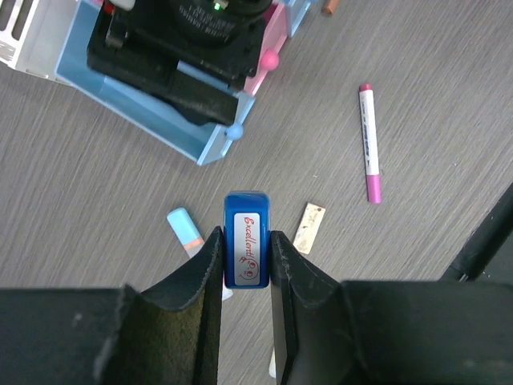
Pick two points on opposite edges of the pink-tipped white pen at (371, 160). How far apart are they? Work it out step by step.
True size: about 12.3 cm
Edges: (365, 84), (375, 203)
Apparent size = sqrt((375 - 365)^2 + (203 - 84)^2) = 119 px
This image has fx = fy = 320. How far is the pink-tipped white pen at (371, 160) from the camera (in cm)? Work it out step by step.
Depth = focal length * true size / apparent size = 320 * 12.3 / 119 = 33.1 cm
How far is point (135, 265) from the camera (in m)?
0.385
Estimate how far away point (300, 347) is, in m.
0.064
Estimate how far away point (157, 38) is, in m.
0.180
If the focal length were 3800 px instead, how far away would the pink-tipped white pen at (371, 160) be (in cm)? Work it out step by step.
Depth = focal length * true size / apparent size = 3800 * 12.3 / 119 = 392.8 cm
